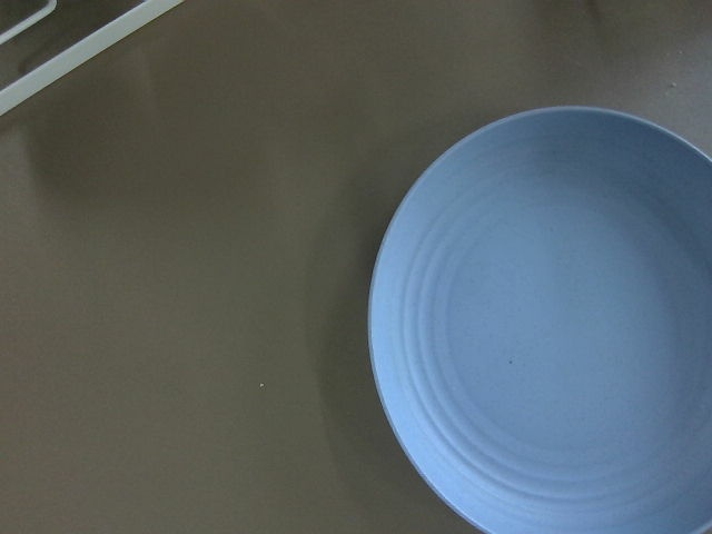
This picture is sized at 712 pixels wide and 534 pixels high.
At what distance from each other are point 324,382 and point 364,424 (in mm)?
30

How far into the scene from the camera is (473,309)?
0.28m

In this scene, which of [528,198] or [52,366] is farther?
[528,198]

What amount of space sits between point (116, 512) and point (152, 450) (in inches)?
1.31

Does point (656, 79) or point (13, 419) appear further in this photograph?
point (656, 79)

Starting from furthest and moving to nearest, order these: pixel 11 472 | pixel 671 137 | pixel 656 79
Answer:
pixel 656 79, pixel 671 137, pixel 11 472

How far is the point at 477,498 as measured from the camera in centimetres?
25.5

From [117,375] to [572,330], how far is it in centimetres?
23.9

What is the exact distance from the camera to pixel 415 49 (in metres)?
0.30

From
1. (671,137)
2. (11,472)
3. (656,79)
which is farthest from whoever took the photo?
(656,79)

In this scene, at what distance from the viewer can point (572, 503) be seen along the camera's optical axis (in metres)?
0.27

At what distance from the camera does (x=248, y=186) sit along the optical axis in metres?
0.28

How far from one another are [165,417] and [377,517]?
119 mm

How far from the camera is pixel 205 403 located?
0.26 m

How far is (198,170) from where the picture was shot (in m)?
0.28

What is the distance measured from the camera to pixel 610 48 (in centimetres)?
30.9

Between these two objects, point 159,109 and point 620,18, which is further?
point 620,18

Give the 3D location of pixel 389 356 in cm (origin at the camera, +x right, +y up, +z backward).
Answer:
(1.7, -4.3, -26.0)

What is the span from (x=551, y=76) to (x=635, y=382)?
0.591 feet

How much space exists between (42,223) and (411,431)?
21.4cm

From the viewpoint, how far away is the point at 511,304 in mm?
280

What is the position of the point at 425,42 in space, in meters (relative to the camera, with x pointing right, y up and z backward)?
(0.040, 0.131, -0.298)

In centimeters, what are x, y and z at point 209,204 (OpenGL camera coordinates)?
(-7.8, 3.5, -27.4)
